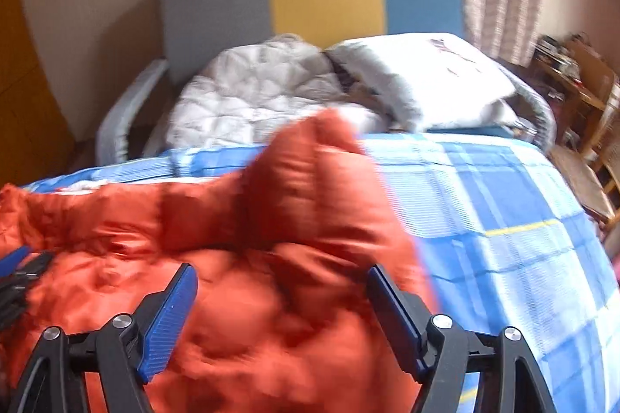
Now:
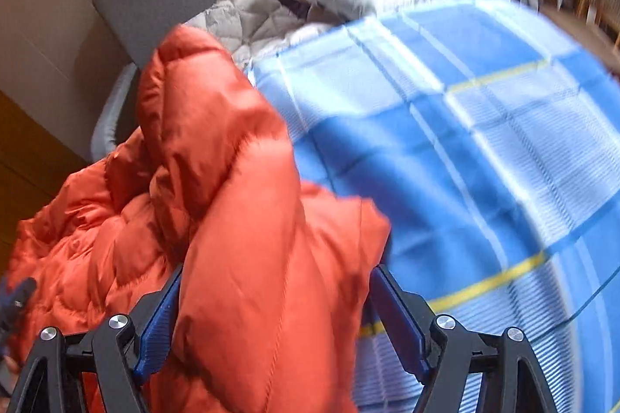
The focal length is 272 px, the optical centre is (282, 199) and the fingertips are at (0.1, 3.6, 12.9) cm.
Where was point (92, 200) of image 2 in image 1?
[137, 228]
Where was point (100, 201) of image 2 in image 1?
[146, 232]
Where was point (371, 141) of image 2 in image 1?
[429, 265]
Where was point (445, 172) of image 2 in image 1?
[471, 304]
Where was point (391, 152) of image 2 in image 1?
[441, 278]
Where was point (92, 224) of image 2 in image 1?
[133, 256]
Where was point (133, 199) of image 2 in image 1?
[207, 252]
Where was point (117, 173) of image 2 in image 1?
[189, 216]
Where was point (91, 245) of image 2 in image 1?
[132, 283]
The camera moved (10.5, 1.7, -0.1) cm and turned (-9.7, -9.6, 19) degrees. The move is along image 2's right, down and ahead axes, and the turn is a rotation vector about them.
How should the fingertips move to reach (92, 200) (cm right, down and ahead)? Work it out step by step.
Same point in image 1: (137, 228)
Lens distortion: too large to triangulate
Estimated depth: about 20.4 cm
Right of the camera: about -17.4 cm
Down from the camera: about 0.1 cm
From the fingertips = (right, down, depth) - fingertips = (-17.4, 0.1, 20.4) - (0.1, 3.6, 12.9) = (-17.5, -3.5, 7.5) cm
Between the fingers? no
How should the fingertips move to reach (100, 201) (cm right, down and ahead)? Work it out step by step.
Same point in image 1: (146, 232)
Lens distortion: too large to triangulate
Estimated depth: about 20.7 cm
Right of the camera: about -16.6 cm
Down from the camera: about 0.1 cm
From the fingertips = (right, down, depth) - fingertips = (-16.6, 0.1, 20.7) - (0.1, 3.6, 12.9) = (-16.7, -3.5, 7.8) cm
Between the fingers? no
